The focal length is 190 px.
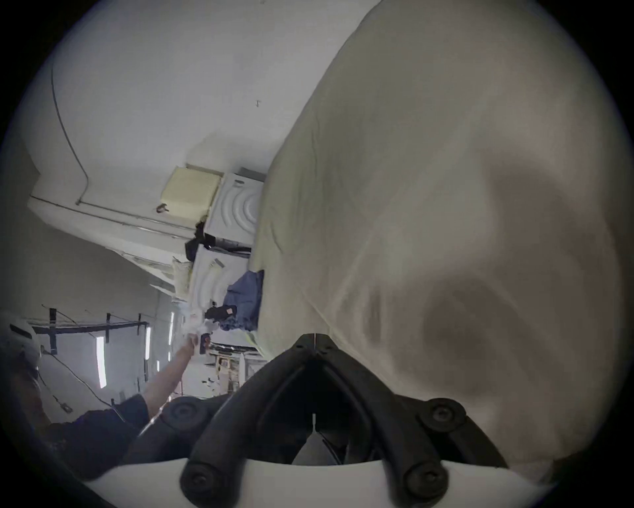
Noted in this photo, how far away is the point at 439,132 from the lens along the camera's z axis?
98 mm

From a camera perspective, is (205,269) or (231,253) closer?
(205,269)

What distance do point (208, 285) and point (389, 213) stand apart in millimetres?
1130

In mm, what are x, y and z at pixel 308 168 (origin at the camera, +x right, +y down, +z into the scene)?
(-16, -172, 351)

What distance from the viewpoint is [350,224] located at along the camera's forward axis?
0.19 m

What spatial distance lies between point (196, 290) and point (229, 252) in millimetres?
330

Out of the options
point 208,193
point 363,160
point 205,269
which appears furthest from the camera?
point 208,193

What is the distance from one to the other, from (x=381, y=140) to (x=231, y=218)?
1216 mm

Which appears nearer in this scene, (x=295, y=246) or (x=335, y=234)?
(x=335, y=234)

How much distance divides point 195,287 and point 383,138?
1163 mm

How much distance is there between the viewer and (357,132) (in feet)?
0.67

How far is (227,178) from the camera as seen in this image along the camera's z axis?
4.122 feet

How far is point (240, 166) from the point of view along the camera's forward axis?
4.492ft

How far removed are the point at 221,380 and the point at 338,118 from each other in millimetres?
4390

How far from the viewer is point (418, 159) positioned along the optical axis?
11.7 centimetres

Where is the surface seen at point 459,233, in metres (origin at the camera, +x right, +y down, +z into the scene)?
(0.083, -0.012, 0.088)

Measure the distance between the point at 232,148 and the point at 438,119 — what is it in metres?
1.48

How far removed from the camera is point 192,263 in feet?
3.80

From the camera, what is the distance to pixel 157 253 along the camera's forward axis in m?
1.72

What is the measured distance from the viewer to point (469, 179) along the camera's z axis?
0.266ft

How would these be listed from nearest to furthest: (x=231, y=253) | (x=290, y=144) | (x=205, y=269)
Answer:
(x=290, y=144) → (x=205, y=269) → (x=231, y=253)

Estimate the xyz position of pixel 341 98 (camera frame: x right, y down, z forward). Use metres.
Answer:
(0.048, -0.302, 0.282)
